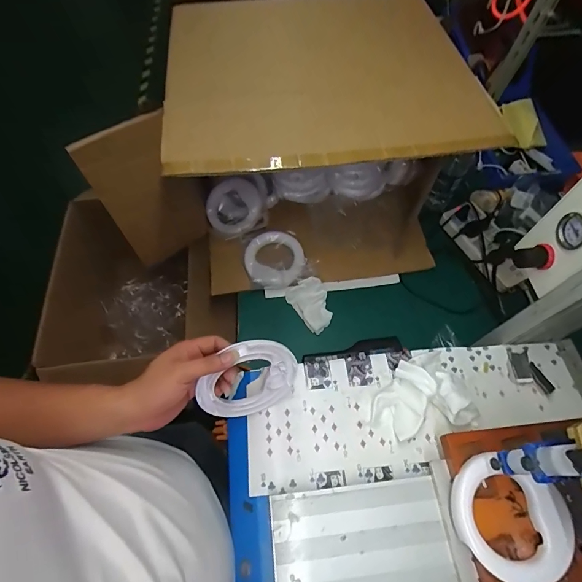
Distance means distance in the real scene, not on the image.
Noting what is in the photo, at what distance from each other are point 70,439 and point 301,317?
1.561ft

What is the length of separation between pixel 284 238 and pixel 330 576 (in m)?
0.61

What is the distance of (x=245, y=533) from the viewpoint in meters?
0.46

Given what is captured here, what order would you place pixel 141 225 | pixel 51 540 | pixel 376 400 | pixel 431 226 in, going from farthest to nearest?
pixel 431 226
pixel 141 225
pixel 376 400
pixel 51 540

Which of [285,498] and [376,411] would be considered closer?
[285,498]

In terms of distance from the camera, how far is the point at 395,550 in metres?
0.42

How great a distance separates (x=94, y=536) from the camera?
11.19 inches

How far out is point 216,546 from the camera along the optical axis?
0.41m

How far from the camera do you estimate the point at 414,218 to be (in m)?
0.75

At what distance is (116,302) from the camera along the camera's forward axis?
1125mm

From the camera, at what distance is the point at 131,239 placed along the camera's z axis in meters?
0.76

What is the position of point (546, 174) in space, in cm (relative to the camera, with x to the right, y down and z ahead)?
(66.7, -30.3, 92.3)

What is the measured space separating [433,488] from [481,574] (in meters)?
0.09

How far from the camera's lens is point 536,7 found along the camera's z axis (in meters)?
0.65

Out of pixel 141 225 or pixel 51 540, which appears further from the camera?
pixel 141 225

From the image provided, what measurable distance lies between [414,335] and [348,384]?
34.2cm

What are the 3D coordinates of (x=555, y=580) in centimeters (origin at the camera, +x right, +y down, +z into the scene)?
(28.5, 31.2, 38.1)

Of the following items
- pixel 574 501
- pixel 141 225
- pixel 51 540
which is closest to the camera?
pixel 51 540

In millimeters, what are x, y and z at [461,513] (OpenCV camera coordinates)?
(200, 261, 415)

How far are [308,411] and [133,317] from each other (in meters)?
0.82

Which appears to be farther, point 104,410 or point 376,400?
point 376,400

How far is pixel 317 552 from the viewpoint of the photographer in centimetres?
42.1

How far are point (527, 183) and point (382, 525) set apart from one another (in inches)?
35.09
